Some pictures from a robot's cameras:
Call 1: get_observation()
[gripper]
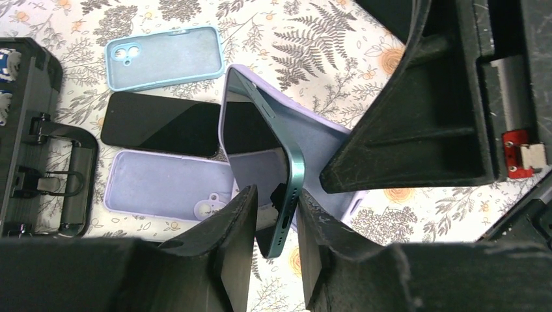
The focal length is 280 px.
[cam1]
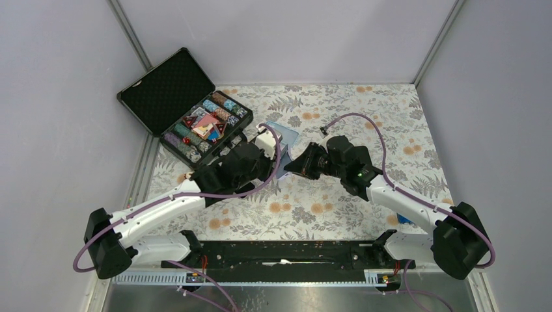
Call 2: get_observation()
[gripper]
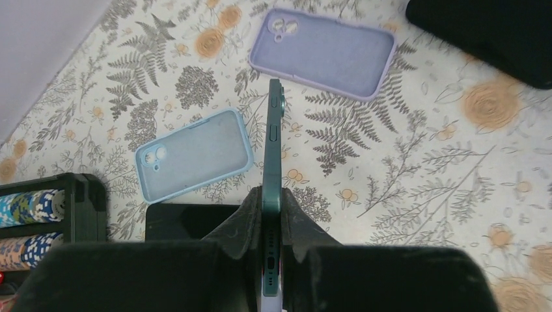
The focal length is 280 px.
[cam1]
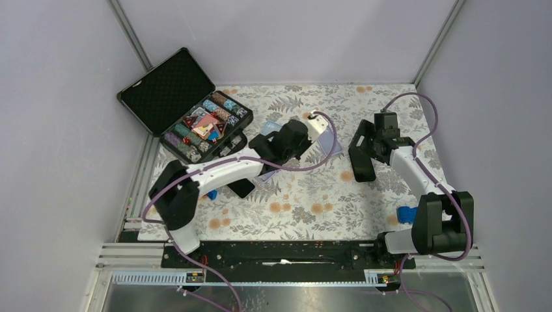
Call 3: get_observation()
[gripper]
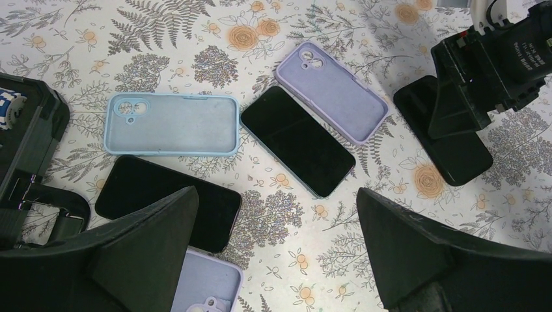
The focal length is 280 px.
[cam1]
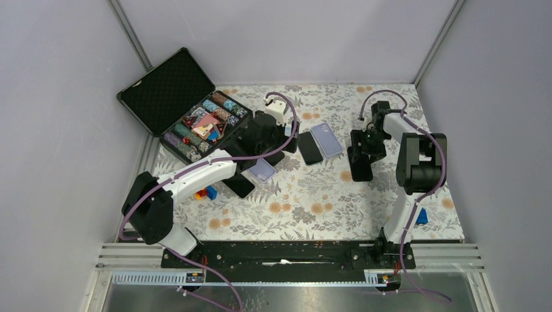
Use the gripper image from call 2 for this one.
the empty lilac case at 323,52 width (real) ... 8 centimeters
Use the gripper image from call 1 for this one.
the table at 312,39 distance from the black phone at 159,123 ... 23 centimeters
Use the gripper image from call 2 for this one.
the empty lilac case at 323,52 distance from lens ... 31 centimeters
